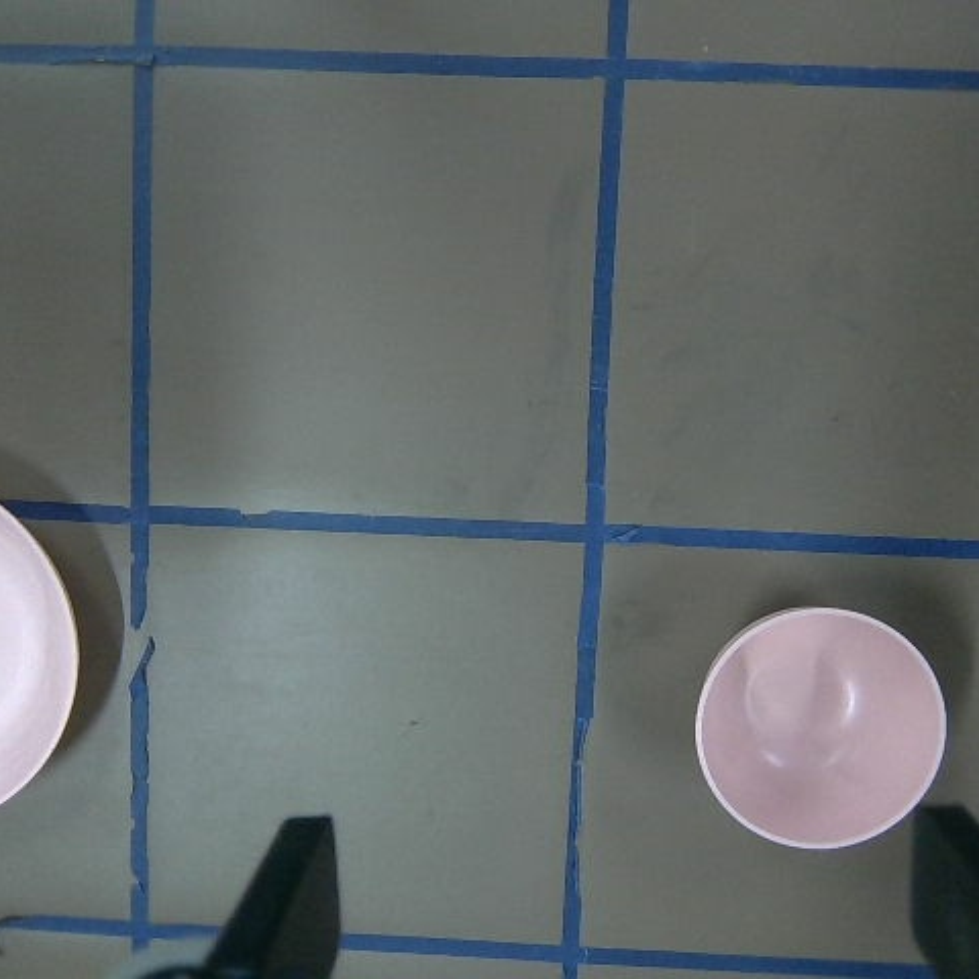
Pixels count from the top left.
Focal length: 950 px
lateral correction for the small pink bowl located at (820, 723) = right
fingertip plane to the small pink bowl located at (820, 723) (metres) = 0.34
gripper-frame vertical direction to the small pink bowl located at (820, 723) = down
